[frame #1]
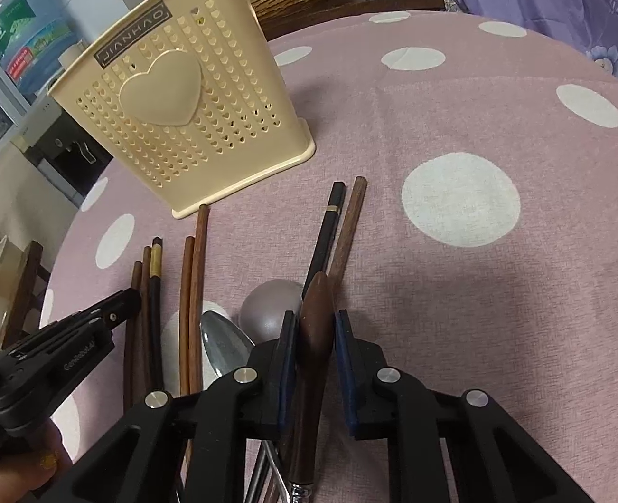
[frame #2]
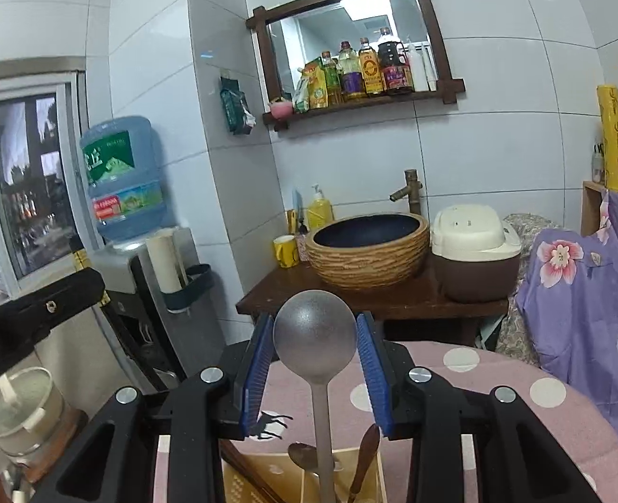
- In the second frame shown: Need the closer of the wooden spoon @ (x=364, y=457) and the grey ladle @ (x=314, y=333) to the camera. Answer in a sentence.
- Of the grey ladle @ (x=314, y=333) and the wooden spoon @ (x=364, y=457), the one nearer the lens is the grey ladle.
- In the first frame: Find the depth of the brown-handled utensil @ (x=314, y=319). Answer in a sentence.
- Looking through the camera, the brown-handled utensil @ (x=314, y=319) is about 112 mm away.
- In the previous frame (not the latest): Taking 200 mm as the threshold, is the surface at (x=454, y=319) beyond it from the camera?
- no
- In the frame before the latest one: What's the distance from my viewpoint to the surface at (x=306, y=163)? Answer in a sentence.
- The z-distance from the camera to the surface at (x=306, y=163) is 206 mm.
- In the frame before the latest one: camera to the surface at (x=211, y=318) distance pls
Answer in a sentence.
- The surface at (x=211, y=318) sits 130 mm from the camera.
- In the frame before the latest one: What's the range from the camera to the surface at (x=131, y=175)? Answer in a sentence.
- Looking through the camera, the surface at (x=131, y=175) is about 334 mm away.
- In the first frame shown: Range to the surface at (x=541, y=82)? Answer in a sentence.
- The camera sees the surface at (x=541, y=82) at a depth of 168 mm.
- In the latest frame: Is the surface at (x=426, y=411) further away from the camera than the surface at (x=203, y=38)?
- no
